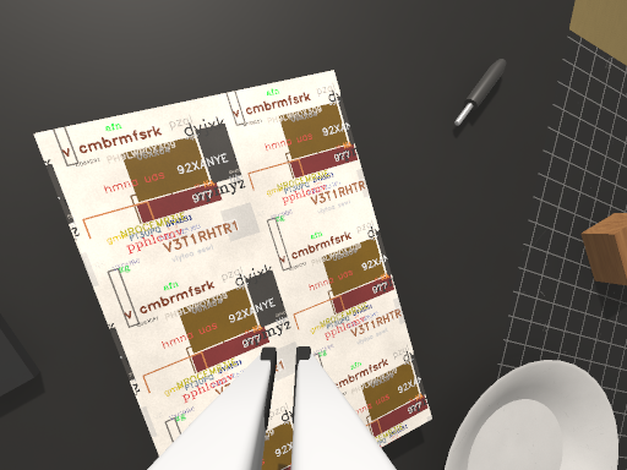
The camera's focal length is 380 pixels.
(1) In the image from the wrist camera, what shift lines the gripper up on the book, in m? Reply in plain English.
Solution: 0.028 m left and 0.019 m up to line up with the book.
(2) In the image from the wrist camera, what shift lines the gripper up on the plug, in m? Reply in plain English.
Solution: 0.125 m right and 0.109 m up to line up with the plug.
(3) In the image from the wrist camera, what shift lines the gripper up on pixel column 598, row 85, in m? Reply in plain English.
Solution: 0.239 m right and 0.117 m up to line up with pixel column 598, row 85.
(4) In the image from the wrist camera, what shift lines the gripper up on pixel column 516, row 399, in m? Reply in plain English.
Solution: 0.160 m right and 0.109 m down to line up with pixel column 516, row 399.
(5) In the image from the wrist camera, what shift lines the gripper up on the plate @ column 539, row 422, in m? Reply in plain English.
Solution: 0.182 m right and 0.132 m down to line up with the plate.
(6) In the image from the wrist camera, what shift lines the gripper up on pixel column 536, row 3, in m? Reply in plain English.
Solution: 0.177 m right and 0.172 m up to line up with pixel column 536, row 3.
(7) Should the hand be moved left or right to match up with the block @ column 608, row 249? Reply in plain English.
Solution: Right.
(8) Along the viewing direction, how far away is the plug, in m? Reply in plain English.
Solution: It's 0.254 m away.
